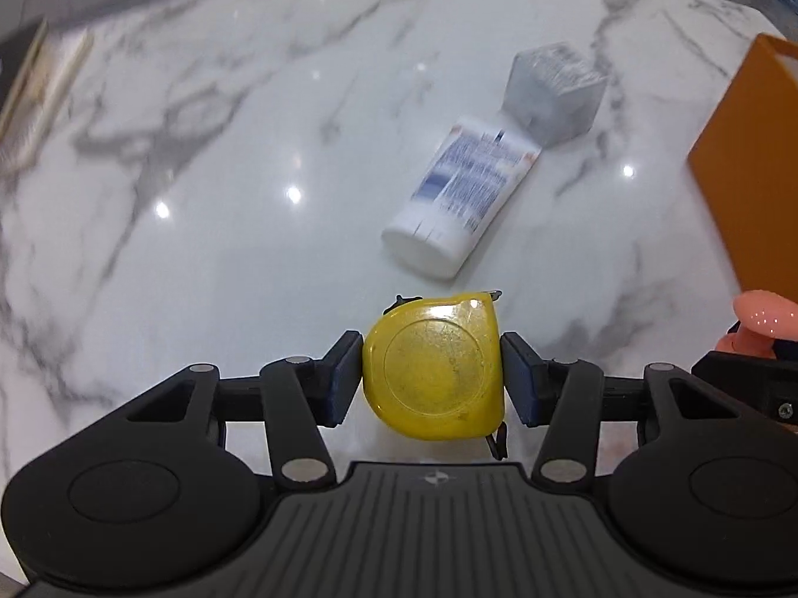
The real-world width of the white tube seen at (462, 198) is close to 1.7 inches.
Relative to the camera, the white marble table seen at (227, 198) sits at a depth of 9.7 inches.
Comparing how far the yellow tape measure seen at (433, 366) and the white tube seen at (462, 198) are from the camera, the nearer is the yellow tape measure.
